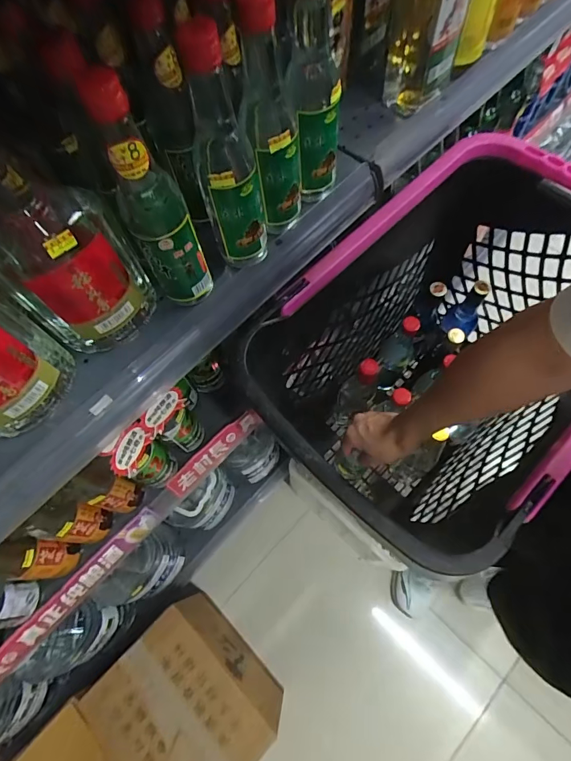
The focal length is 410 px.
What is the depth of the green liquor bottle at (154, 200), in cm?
34.9
